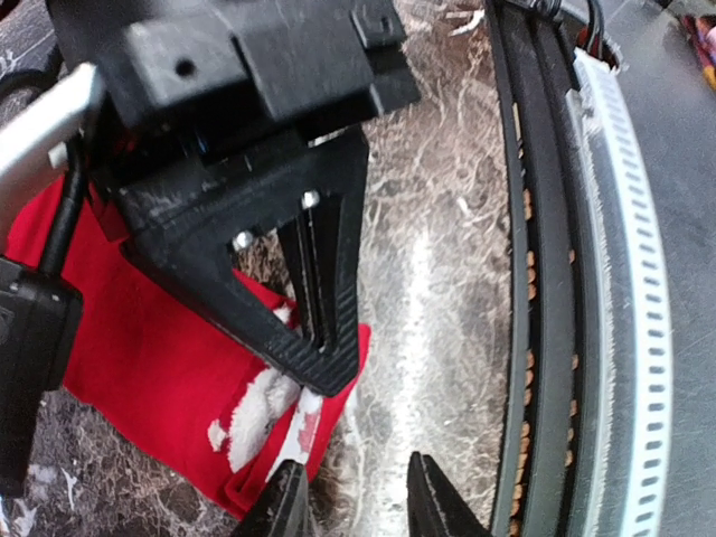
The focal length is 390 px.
Out of the point at 336,339 and the point at 386,25, the one further from the camera is the point at 336,339.
